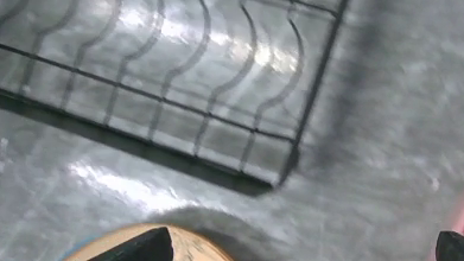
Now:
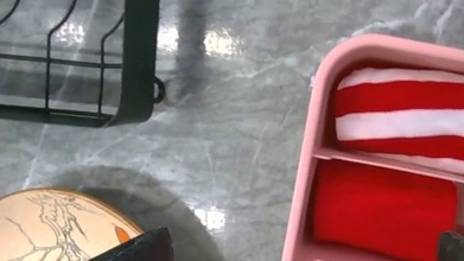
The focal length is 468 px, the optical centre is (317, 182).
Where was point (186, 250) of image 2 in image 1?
out of view
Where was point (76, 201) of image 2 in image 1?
[201, 245]
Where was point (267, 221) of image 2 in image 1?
out of view
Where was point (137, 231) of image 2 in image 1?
out of view
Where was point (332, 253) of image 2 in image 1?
out of view
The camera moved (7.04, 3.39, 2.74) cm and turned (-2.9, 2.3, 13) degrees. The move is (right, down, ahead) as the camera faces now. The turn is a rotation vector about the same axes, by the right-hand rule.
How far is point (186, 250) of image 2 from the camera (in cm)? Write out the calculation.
Same point in image 1: out of view, so can't triangulate
Depth ≈ 33.8 cm
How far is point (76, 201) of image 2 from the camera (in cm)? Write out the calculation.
Same point in image 1: (201, 245)
Lens distortion: small
Corrected for the turn = (201, 245) rotated by (2.9, -2.3, -13) degrees = (196, 248)
Disparity in x = 196 - 76 = 120 px
Pixels from centre = 196 - 317 = -121 px
Depth = (focal length · move right - pixels from centre · move ahead) / disparity = (468 · 7.04 - (-121) · 2.74) / 120 = (3294.72 - (-331.54)) / 120 = 3626.26 / 120 = 30.2 cm
